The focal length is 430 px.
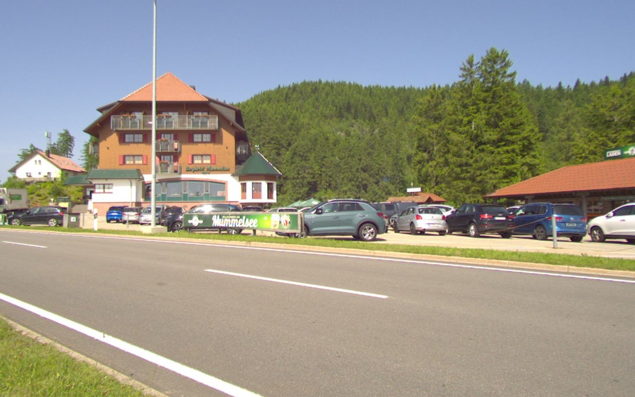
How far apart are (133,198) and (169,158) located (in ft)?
23.5

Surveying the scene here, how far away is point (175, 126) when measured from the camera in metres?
55.7

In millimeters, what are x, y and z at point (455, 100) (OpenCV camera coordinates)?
(20145, -14024, 65274)

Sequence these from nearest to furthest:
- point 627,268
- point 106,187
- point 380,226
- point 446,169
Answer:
point 627,268, point 380,226, point 106,187, point 446,169

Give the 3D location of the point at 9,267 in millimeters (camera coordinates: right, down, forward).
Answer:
(-6938, 1505, 9281)

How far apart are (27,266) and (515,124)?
180 ft

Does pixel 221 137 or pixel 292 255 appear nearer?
pixel 292 255

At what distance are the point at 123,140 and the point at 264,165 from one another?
19.3 m

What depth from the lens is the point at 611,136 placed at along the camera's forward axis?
5873cm

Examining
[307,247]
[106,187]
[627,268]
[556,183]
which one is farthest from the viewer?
[106,187]

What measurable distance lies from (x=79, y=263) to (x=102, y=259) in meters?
0.90

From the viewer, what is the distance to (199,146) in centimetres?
5757

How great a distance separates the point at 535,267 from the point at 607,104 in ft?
205

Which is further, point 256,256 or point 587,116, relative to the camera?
point 587,116

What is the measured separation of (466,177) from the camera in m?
51.6

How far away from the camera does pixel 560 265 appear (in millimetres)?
8408

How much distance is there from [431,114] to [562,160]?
84.1 ft

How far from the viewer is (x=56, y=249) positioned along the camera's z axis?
13085mm

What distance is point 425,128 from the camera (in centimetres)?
6370

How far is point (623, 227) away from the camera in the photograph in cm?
1840

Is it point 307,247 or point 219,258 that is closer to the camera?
point 219,258

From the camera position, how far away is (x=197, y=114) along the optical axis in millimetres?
60525

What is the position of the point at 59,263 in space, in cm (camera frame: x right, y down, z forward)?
(-614, 149, 989)
